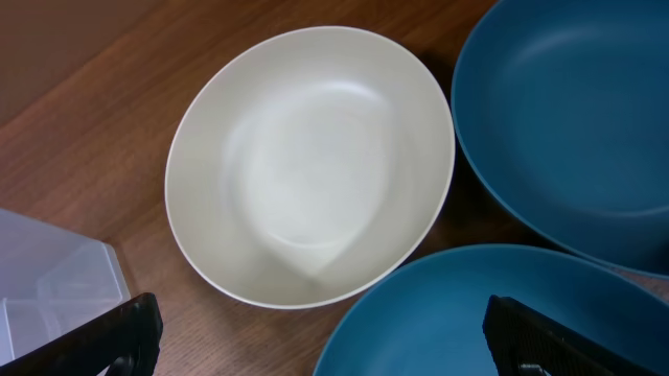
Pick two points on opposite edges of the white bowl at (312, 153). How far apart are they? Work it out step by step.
Actual size ≈ 20.0 cm
Opposite edges: (201, 275), (417, 60)
Size in the image = √((417 − 201)² + (275 − 60)²) = 305 px
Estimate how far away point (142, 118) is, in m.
0.34
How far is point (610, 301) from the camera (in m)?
0.17
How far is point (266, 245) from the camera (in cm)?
26.0
